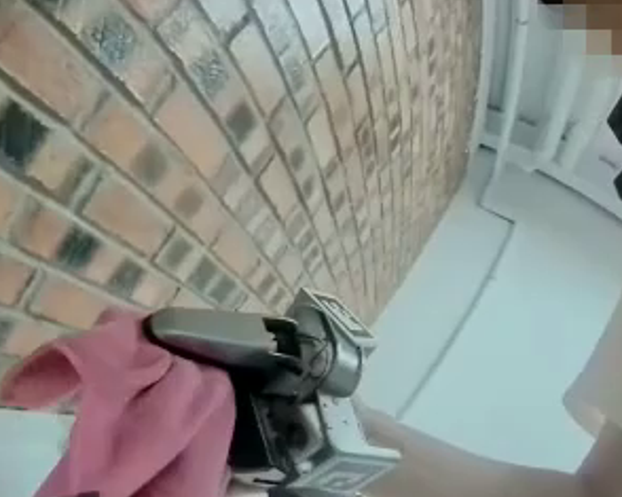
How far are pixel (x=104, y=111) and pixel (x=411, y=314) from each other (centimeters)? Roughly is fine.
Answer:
166 centimetres
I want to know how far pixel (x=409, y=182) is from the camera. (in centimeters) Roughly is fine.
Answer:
109 centimetres
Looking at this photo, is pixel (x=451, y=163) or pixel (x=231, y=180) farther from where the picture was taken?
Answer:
Pixel (x=451, y=163)
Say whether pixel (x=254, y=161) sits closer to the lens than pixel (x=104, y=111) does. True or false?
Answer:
False
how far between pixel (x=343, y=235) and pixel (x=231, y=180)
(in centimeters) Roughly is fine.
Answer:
44 centimetres
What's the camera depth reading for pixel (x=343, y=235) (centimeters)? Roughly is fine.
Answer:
83 centimetres
